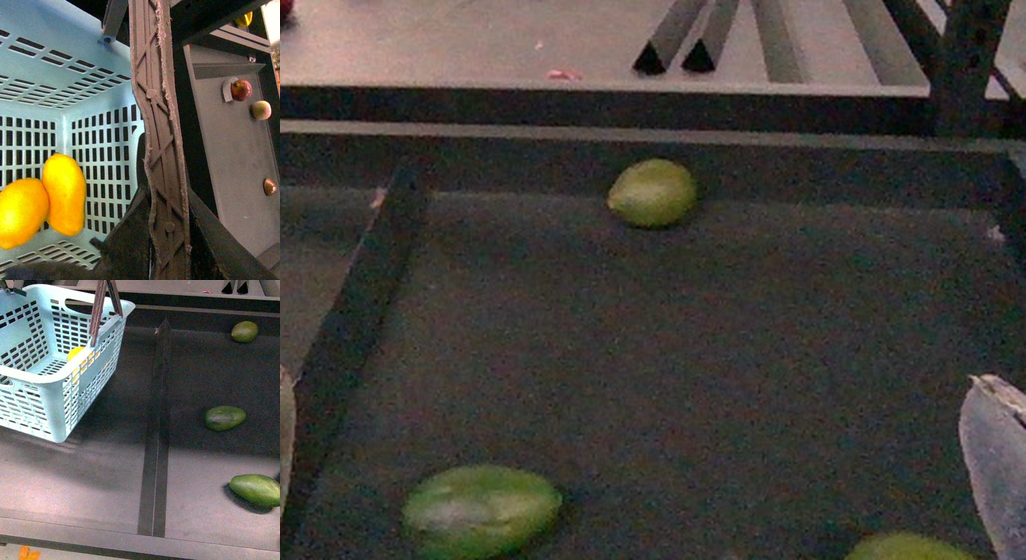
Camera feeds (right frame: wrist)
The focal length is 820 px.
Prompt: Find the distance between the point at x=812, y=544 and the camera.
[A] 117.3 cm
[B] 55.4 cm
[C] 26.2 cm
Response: [B] 55.4 cm

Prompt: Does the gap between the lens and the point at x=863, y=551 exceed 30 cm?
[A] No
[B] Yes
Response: [B] Yes

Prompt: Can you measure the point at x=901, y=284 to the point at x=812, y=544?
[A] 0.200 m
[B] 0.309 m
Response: [B] 0.309 m

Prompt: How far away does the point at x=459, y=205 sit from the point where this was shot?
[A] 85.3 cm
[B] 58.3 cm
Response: [A] 85.3 cm

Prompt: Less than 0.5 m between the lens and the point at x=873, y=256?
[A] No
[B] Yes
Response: [A] No

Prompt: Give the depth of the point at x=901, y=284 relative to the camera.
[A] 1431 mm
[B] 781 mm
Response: [B] 781 mm

